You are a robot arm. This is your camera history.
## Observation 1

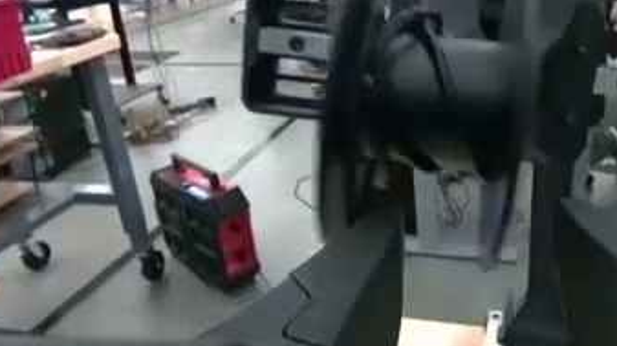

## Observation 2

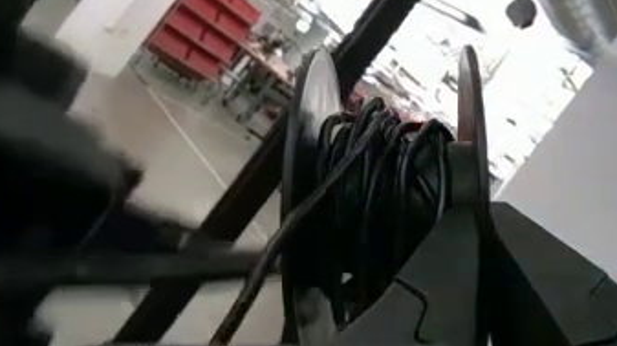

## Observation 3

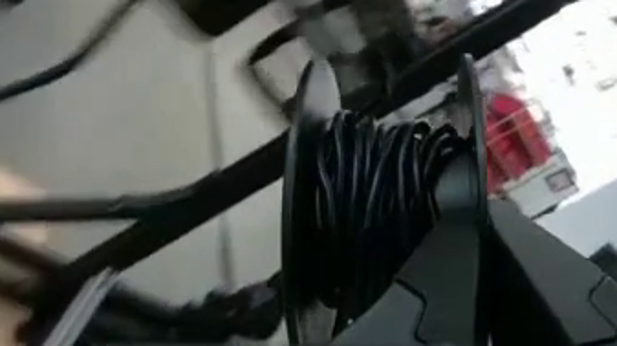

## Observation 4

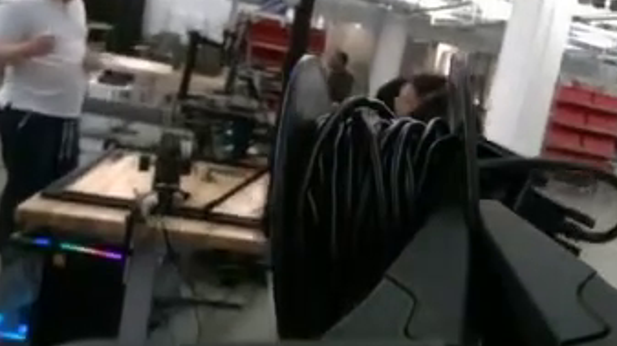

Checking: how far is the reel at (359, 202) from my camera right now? 0.12 m.
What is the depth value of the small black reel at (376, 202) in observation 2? 0.12 m.
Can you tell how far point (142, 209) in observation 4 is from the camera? 2.15 m.
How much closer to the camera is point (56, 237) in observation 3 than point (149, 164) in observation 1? 2.72 m.
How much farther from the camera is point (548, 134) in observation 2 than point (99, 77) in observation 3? 0.75 m.
